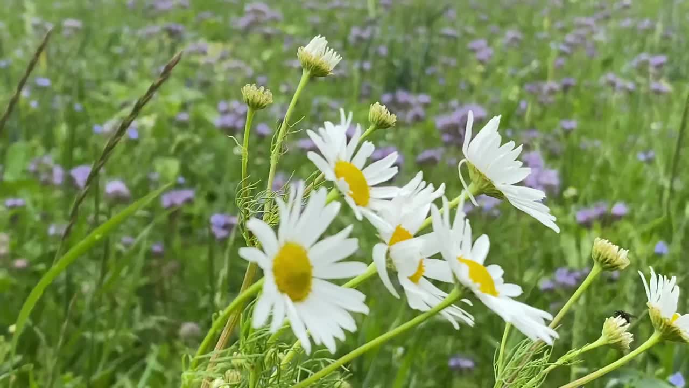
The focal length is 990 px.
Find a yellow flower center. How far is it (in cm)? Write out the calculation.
Pixel: (293, 271)
Endpoints: (288, 242), (297, 301)
Span in pixels = √((297 - 288)² + (301 - 242)²) = 60 px
True span ≈ 1.3 cm
Depth = focal length · true span / span in pixels = 990 · 1.3 / 60 = 21.4 cm
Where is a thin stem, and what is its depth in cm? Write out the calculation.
Pixel: (267, 204)
Endpoints: (211, 360), (304, 70)
Span in pixels = √((304 - 211)² + (360 - 70)²) = 305 px
True span ≈ 8.1 cm
Depth = focal length · true span / span in pixels = 990 · 8.1 / 305 = 26.3 cm
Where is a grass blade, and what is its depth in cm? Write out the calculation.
Pixel: (72, 257)
Endpoints: (12, 339), (167, 184)
Span in pixels = √((167 - 12)² + (339 - 184)²) = 219 px
True span ≈ 6.8 cm
Depth = focal length · true span / span in pixels = 990 · 6.8 / 219 = 30.7 cm
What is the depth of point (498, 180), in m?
0.265
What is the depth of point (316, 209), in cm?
21.9
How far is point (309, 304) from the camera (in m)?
0.220
